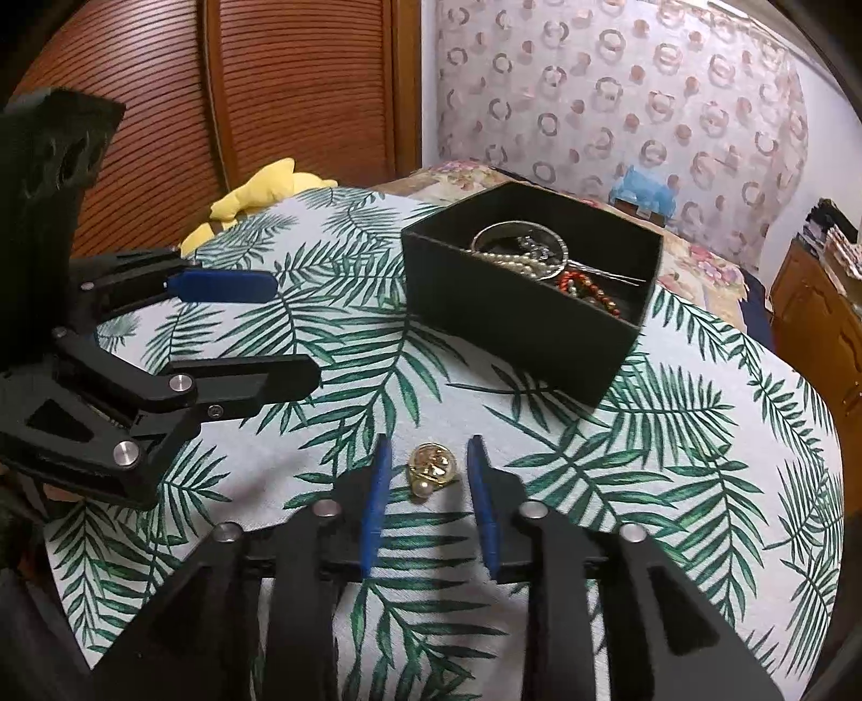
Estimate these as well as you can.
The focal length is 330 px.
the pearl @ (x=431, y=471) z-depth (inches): 5.3
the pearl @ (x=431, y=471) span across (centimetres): 2.3
